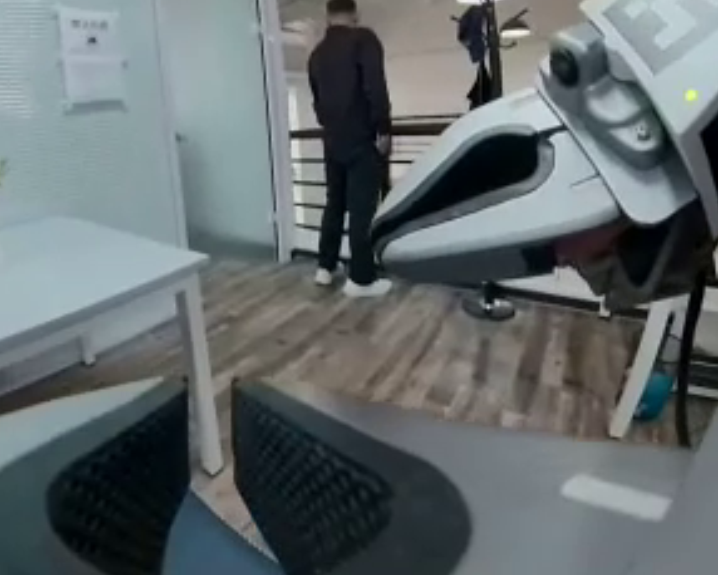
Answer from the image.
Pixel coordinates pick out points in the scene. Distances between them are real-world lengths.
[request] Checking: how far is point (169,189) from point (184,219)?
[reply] Estimated: 10.9 inches.
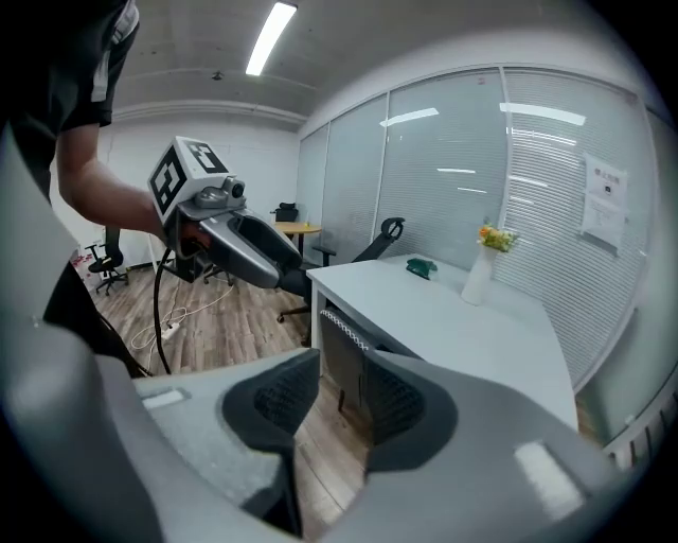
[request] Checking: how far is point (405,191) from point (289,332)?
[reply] Estimated: 64.1 inches.
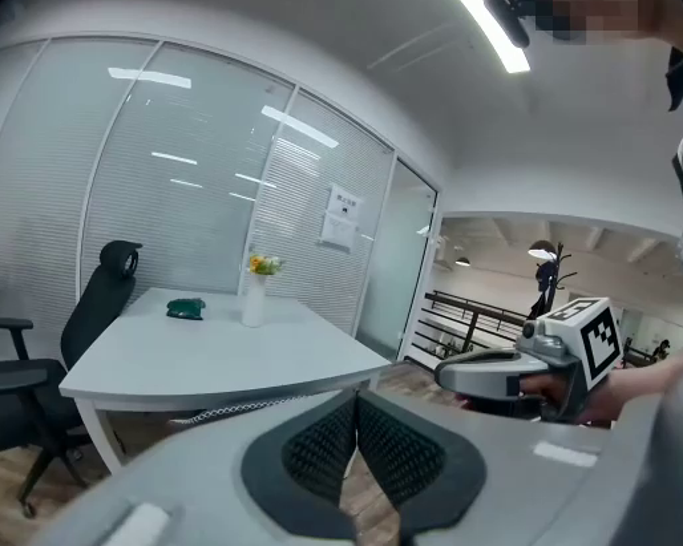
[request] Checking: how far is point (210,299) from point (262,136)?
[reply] Estimated: 45.7 inches.
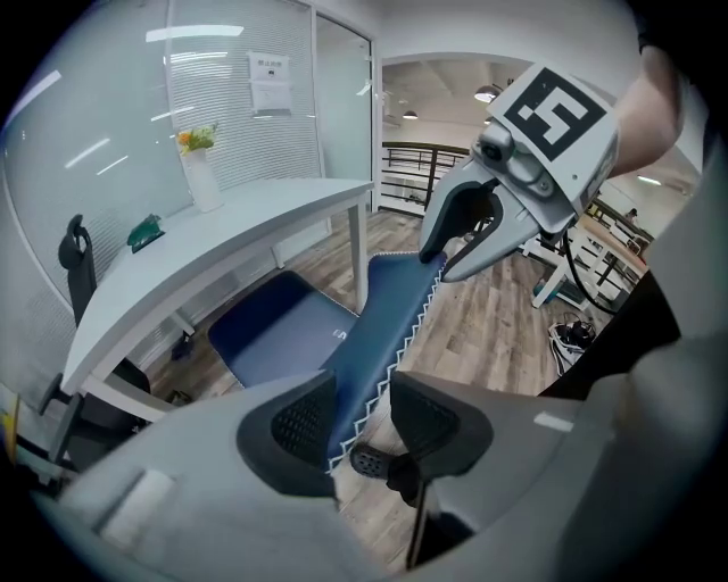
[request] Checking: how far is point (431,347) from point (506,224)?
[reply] Estimated: 36.6 inches.
